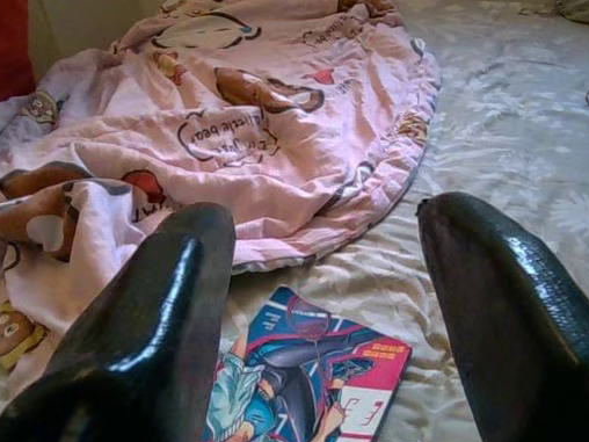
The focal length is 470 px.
Input: Quick one: depth of point (411, 64)?
(a) 162 cm
(b) 91 cm
Output: b
Input: By what amount is point (319, 7) deeper than point (181, 283)?
(a) 101 cm
(b) 69 cm
Output: a
Input: Estimate how far point (411, 64) lies from point (319, 7) in the physical scene.
(a) 8 cm
(b) 15 cm
(c) 30 cm
Output: c
Input: Point (415, 404) — depth?
(a) 22 cm
(b) 80 cm
(c) 42 cm
Output: c
Input: Camera-to-point (183, 113) range?
(a) 33 cm
(b) 15 cm
(c) 70 cm
(d) 149 cm
Output: c
Input: How far is point (434, 152) from where the picture was taken?
(a) 71 cm
(b) 36 cm
(c) 18 cm
Output: a
Input: So how far is point (100, 143) from point (181, 283)?
(a) 60 cm
(b) 104 cm
Output: a
